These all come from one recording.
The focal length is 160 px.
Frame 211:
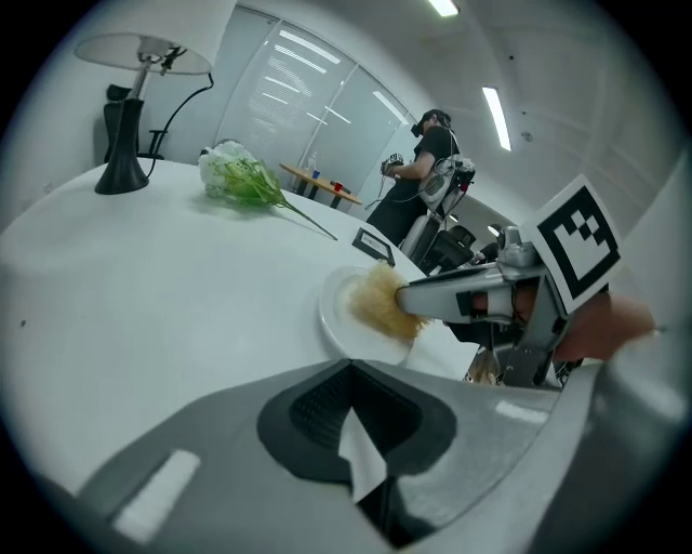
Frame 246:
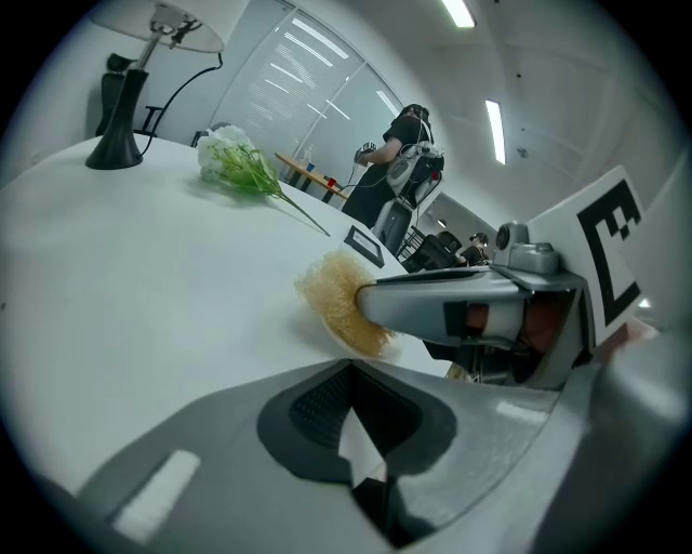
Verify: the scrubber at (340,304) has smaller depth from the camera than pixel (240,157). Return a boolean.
True

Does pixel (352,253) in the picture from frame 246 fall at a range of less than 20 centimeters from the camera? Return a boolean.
False

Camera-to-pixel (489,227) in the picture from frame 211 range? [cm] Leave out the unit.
313.5

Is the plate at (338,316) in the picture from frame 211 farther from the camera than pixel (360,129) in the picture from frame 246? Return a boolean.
False

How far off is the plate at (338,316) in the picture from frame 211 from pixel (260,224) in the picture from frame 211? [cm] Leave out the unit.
18.3

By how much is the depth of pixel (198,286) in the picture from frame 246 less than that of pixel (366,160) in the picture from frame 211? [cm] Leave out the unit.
204.7

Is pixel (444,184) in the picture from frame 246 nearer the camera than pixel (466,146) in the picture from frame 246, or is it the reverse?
pixel (466,146) in the picture from frame 246

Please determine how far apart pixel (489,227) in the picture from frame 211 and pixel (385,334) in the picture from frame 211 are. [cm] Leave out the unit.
470.7

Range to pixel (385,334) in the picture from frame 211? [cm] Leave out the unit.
16.8

